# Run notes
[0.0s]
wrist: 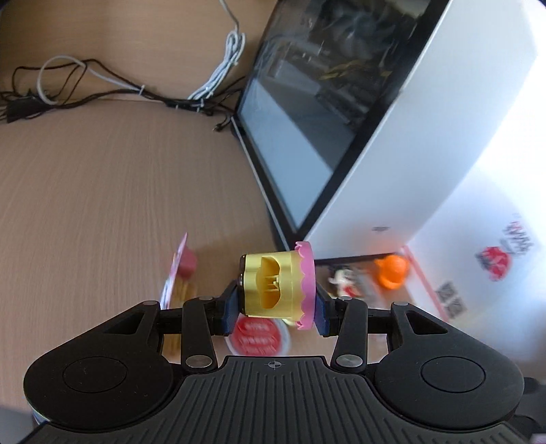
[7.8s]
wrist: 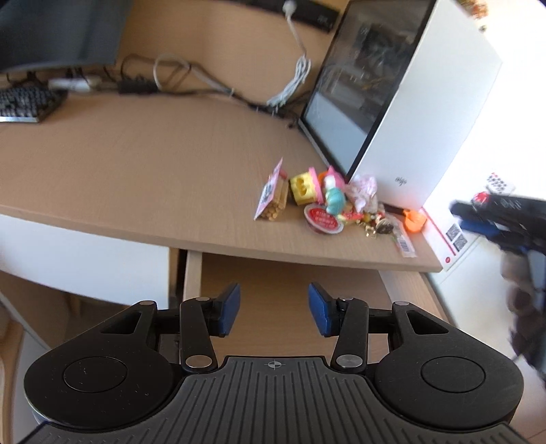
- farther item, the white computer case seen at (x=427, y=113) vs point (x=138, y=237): The white computer case seen at (x=427, y=113).
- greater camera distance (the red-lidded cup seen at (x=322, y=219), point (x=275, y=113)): Point (x=275, y=113).
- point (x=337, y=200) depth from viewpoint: 335 mm.
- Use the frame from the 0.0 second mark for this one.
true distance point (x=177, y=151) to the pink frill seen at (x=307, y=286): 355 mm.
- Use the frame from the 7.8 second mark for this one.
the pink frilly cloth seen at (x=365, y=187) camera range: 386 mm.
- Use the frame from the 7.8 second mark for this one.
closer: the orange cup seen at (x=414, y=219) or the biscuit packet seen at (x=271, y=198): The biscuit packet.
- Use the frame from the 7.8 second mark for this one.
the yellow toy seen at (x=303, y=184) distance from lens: 356 mm.
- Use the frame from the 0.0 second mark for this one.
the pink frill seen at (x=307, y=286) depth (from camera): 125 mm.
